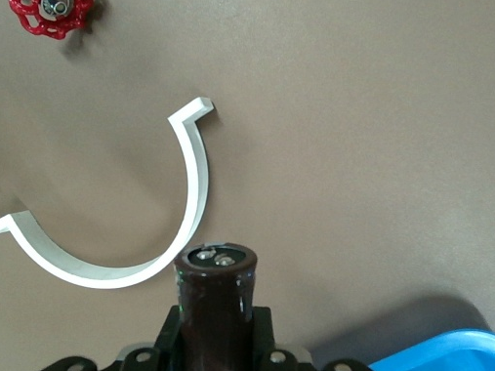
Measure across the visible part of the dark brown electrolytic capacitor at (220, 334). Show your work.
Actual size ≈ 2.5 cm
Endpoints: (182, 334), (251, 334)
Size in the image = 251 - 182 = 69 px
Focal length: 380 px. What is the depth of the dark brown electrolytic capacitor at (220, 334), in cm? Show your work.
Distance from the camera = focal length * actual size / size in the image = 380 * 2.5 / 69 = 13.8 cm
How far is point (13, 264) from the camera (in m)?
0.320
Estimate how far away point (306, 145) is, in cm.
25.9
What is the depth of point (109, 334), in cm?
31.7
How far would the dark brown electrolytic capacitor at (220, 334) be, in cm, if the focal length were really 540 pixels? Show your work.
Distance from the camera = focal length * actual size / size in the image = 540 * 2.5 / 69 = 19.6 cm
